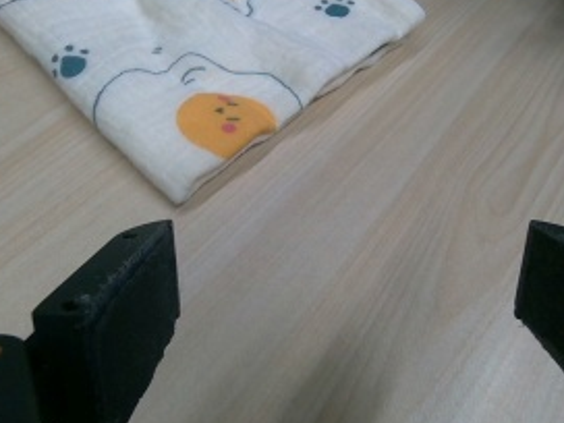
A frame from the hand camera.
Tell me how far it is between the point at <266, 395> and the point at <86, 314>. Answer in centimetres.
8.1
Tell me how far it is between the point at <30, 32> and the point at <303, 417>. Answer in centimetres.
17.6
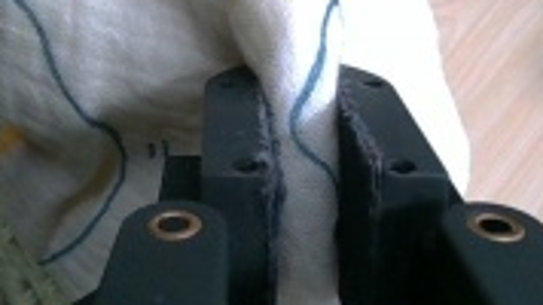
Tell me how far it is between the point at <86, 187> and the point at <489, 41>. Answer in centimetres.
44.1
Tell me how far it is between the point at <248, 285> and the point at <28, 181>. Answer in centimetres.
8.0
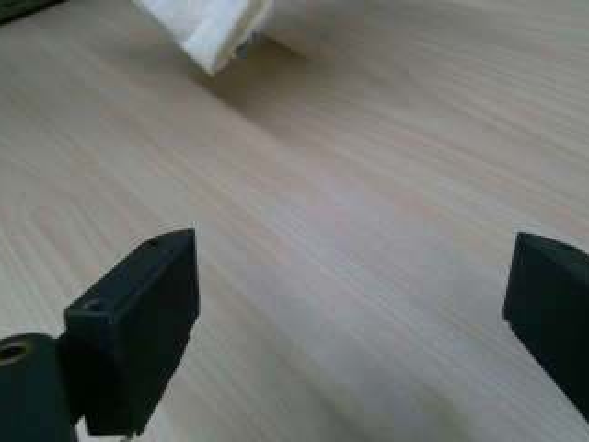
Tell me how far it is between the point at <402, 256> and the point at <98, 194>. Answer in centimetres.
14.3
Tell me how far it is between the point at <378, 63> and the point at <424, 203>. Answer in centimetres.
10.7
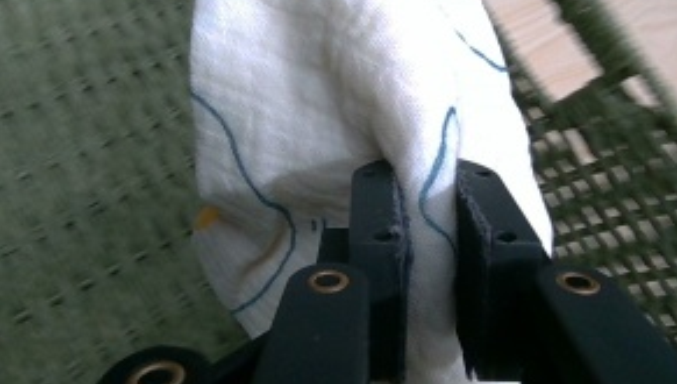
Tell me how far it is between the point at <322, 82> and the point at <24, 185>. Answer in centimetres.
15.3
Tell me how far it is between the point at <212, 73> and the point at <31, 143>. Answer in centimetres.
13.3
